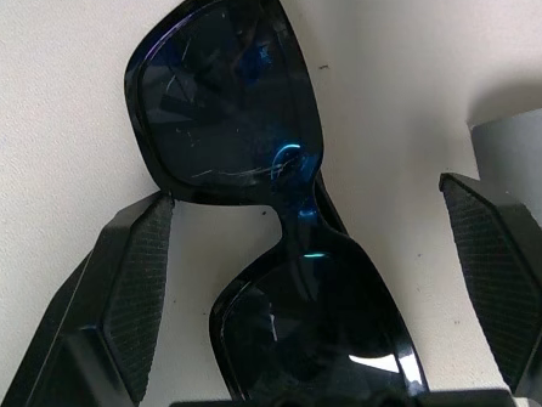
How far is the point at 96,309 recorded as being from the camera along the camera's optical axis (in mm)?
82

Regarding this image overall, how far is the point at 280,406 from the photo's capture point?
0.065m

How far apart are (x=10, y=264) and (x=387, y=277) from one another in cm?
11.1

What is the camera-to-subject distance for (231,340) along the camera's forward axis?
0.136 metres

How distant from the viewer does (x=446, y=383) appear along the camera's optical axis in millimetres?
151

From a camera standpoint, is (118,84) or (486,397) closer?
(486,397)

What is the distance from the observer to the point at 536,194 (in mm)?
142

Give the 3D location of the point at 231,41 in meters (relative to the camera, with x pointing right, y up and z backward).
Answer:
(-0.011, 0.047, -0.137)

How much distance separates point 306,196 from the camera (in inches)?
5.38

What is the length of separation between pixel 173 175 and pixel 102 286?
59 mm

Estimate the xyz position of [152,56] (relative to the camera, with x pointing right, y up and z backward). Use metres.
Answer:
(-0.035, 0.043, -0.139)

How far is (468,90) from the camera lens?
15.4cm

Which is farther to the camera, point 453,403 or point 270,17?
point 270,17

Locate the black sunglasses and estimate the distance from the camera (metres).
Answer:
(297, 213), 0.136 metres

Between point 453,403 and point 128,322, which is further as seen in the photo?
point 128,322

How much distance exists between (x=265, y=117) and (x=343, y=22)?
1.69 inches

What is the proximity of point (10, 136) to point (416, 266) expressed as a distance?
128mm

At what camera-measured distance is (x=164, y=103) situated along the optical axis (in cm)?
13.9
